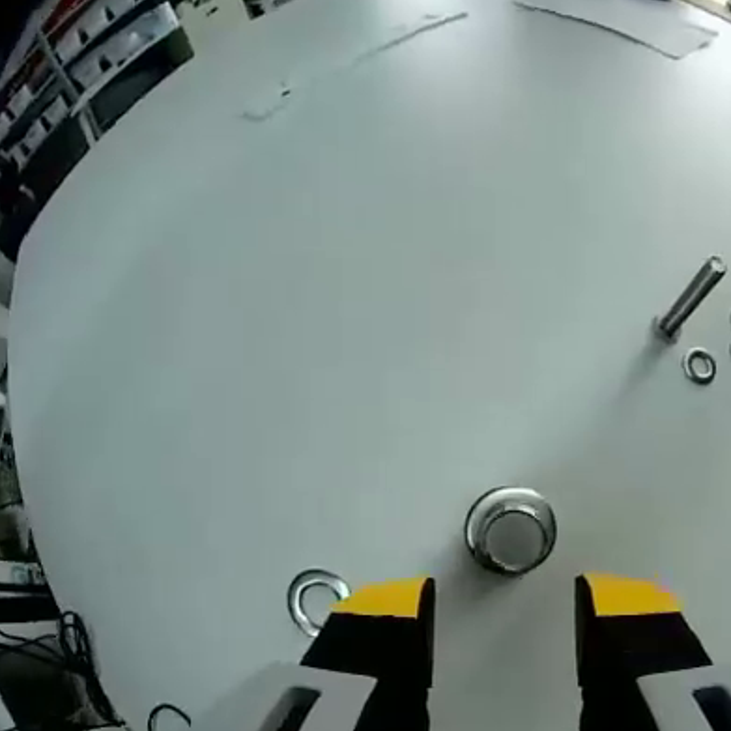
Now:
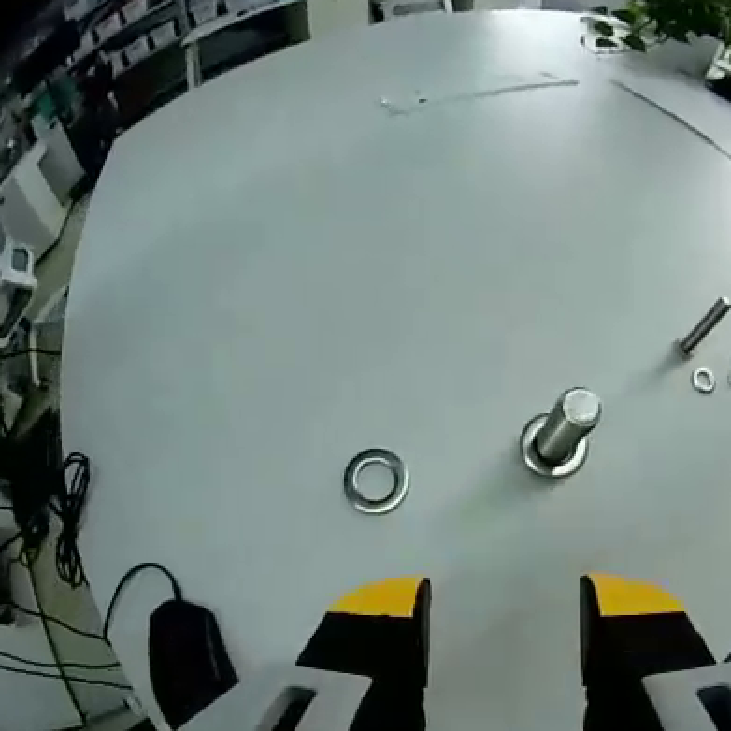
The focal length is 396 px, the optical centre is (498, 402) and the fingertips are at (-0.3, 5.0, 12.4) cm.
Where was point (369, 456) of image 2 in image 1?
[308, 578]
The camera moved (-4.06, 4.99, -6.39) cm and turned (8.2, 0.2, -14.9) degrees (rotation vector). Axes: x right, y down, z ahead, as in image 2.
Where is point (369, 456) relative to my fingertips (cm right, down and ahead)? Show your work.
In image 1: (308, 578)
Lens distortion: too large to triangulate
Depth ≈ 21.1 cm
Right of the camera ≈ -7.2 cm
Down from the camera ≈ 3.0 cm
Offset = (right, down, depth) − fingertips = (-7.2, 3.0, 21.1) − (-0.3, 5.0, 12.4) = (-6.9, -2.0, 8.7) cm
Between the fingers? no
